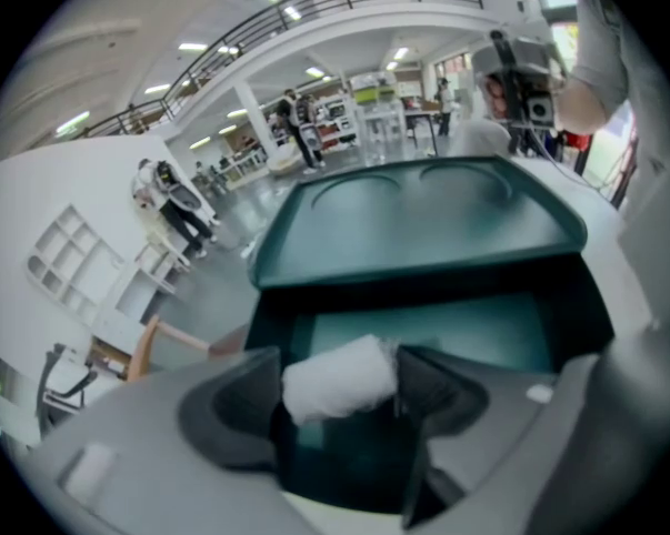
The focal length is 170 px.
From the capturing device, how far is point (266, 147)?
3305 millimetres

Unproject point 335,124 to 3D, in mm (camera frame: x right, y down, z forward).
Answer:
(-17, -3500, 3366)

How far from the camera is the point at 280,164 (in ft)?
11.122

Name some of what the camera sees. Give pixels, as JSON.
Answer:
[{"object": "small white roll", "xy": [335, 377]}]

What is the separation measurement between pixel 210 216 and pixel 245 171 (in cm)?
555.7

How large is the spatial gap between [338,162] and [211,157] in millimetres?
6375

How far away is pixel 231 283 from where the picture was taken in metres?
1.461

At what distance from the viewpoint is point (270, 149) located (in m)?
3.357

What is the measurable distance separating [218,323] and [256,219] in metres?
1.586

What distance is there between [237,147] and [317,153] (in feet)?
20.047

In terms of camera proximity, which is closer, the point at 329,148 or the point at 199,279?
the point at 199,279

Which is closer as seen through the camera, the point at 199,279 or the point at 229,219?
the point at 199,279

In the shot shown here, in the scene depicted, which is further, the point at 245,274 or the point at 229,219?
the point at 229,219

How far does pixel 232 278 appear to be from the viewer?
151.3 cm

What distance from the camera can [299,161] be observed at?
3.389m

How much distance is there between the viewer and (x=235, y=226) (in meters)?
2.348

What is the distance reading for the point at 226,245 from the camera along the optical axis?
2.029 meters

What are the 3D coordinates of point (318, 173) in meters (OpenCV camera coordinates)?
(-0.299, -1.659, 2.722)
